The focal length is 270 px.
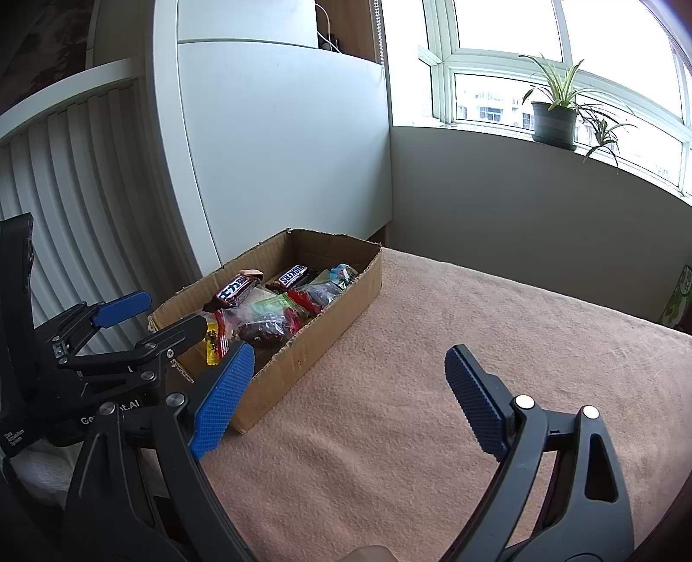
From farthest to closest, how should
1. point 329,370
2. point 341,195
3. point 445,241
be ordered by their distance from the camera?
1. point 445,241
2. point 341,195
3. point 329,370

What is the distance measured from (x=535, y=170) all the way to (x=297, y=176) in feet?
2.006

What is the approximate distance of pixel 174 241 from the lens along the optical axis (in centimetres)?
37.2

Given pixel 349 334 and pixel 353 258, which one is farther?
pixel 353 258

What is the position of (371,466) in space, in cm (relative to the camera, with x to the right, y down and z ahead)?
(1.8, 14.7, 16.3)

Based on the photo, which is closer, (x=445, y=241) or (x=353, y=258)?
(x=353, y=258)

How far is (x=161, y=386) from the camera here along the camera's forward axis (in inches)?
3.62

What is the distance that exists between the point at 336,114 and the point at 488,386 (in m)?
0.593

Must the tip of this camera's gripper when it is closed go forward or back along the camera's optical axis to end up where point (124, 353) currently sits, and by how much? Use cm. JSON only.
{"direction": "back", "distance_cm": 3.2}

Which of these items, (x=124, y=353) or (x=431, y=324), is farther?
(x=431, y=324)

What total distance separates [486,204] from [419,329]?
570 millimetres

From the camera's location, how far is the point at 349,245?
35.5cm

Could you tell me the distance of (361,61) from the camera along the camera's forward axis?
52.3 cm

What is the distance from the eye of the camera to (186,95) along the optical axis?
0.245 m

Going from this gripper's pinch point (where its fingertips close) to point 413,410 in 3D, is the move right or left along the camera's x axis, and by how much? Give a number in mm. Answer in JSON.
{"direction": "right", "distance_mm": 56}

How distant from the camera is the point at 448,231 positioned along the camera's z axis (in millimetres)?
789

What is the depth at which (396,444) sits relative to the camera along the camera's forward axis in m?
0.177

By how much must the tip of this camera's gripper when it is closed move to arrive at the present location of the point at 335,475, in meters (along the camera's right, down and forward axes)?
(-0.010, 0.116, 0.028)

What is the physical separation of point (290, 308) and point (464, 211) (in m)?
0.651

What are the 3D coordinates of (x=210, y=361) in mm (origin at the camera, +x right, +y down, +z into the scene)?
(-119, 77, 200)

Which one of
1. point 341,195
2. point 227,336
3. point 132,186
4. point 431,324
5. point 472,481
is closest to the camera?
point 472,481

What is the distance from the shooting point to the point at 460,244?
786mm

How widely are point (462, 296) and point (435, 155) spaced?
0.534 meters

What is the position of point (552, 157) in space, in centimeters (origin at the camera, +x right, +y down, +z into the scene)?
(54.1, -30.7, 49.9)

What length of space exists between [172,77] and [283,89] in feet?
0.690

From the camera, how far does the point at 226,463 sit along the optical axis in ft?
0.529

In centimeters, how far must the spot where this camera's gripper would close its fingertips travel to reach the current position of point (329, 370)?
13.2
